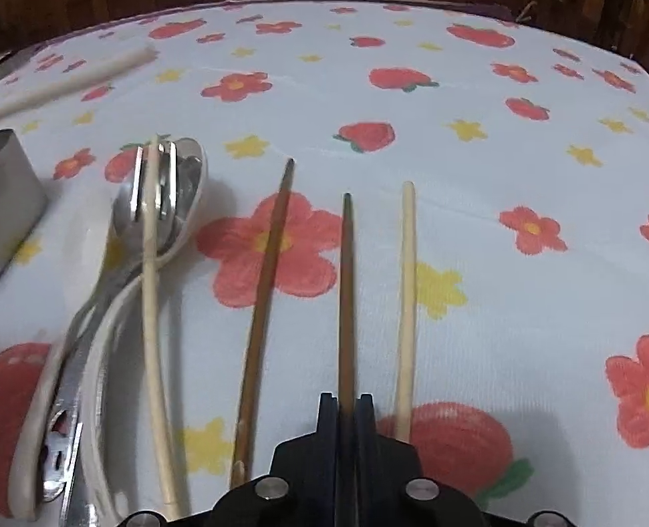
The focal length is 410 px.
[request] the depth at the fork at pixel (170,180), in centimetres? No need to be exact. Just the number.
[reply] 17
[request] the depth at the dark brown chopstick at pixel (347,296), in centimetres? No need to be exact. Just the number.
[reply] 16
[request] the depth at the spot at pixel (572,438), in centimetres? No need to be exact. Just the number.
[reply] 12
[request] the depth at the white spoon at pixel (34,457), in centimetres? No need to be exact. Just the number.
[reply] 11
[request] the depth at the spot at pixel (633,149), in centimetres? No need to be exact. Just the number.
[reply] 24
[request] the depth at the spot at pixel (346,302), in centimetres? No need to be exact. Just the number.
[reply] 16
